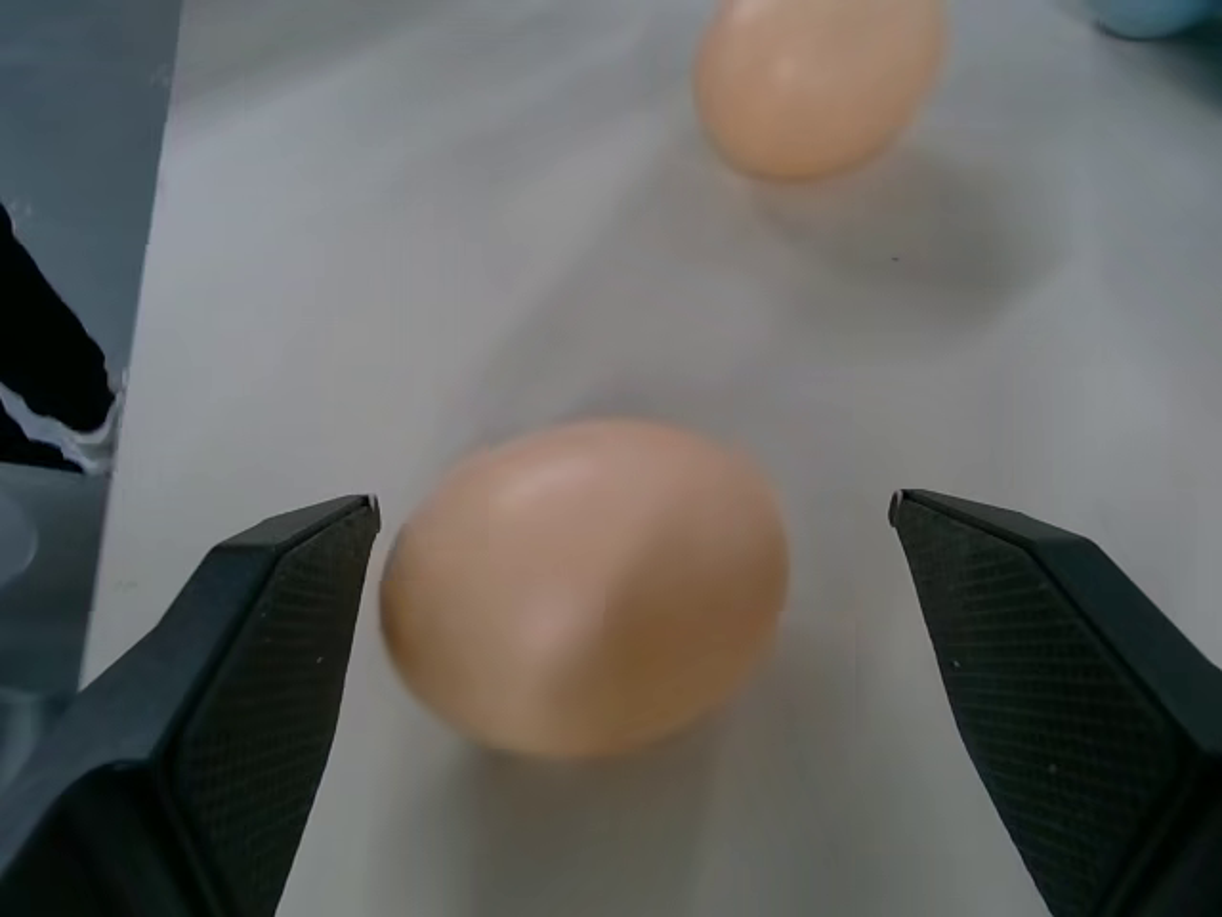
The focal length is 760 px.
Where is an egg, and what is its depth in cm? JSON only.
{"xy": [583, 591], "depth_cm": 8.4}
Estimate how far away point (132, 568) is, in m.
0.131
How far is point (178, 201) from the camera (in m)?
0.193
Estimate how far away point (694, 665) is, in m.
0.087
